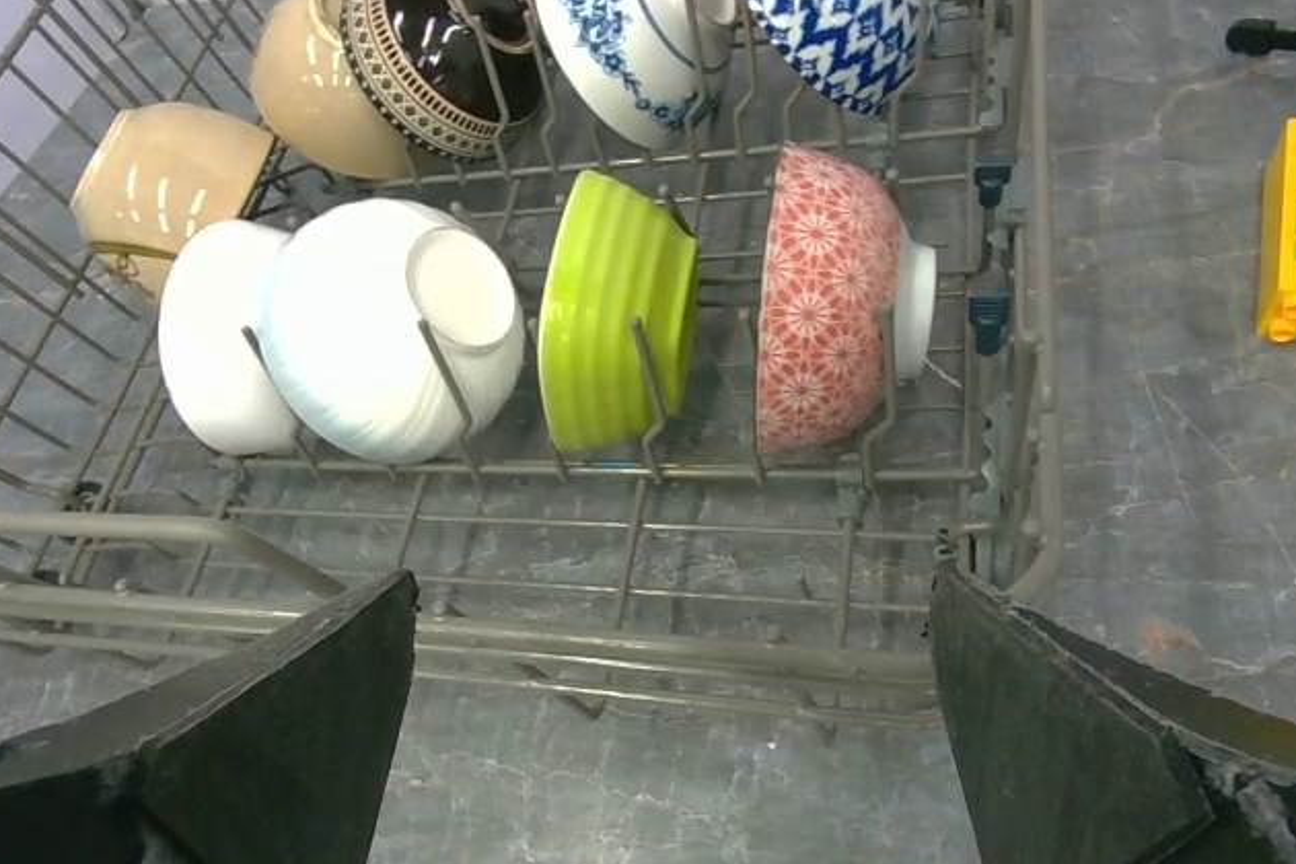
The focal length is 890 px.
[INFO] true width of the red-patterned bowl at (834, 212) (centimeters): 4
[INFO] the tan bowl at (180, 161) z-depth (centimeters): 44
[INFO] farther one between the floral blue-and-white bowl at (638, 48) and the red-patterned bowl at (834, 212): floral blue-and-white bowl
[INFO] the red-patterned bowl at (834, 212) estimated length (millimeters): 97
